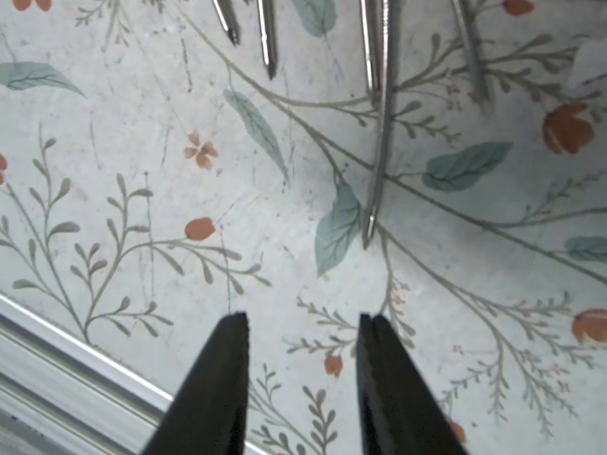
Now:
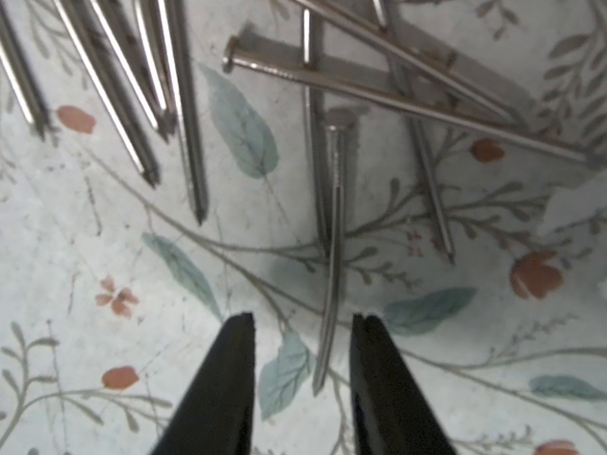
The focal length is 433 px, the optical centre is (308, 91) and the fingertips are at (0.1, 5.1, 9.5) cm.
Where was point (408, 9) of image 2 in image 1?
out of view
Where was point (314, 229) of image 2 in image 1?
[365, 84]
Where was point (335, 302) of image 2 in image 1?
[383, 156]
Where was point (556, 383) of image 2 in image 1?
[592, 246]
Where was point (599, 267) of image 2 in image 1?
out of view
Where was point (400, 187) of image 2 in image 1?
[441, 42]
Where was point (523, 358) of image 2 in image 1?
[558, 217]
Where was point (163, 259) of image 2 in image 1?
[239, 114]
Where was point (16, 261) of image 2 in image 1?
[124, 116]
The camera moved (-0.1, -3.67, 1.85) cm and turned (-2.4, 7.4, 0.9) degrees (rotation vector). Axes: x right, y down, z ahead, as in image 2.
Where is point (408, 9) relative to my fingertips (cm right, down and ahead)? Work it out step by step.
Match in image 1: out of view, so can't triangulate
Depth ≈ 8.3 cm
Right of the camera = (x - centre x) * depth / focal length = (408 - 308) * 8.3 / 433 = 1.9 cm
Down from the camera = (y - centre y) * depth / focal length = (9 - 91) * 8.3 / 433 = -1.6 cm
From the fingertips = (right, down, depth) - fingertips = (1.9, -1.6, 8.3) - (0.1, 5.1, 9.5) = (1.8, -6.7, -1.2) cm
Between the fingers? no
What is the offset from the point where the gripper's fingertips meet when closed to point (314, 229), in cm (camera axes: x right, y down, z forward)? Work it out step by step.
Match in image 1: (365, 84)
Lens distortion: small
Corrected for the turn = (365, 84) rotated by (2.4, -7.4, -0.9) degrees = (309, 65)
Shift in y = 65 - 229 = -164 px
Pixels from centre = 65 - 91 = -26 px
Depth = (focal length * move down - pixels from centre * move ahead) / shift = (433 * (-3.67) - (-26) * 1.85) / (-164) = (-1589.11 - (-48.1)) / (-164) = -1541.01 / (-164) = 9.4 cm
Right of the camera ≈ 0.1 cm
Down from the camera ≈ 2.8 cm
From the fingertips = (right, down, depth) - fingertips = (0.1, 2.8, 9.4) - (0.1, 5.1, 9.5) = (0.0, -2.3, -0.1) cm
Between the fingers? no
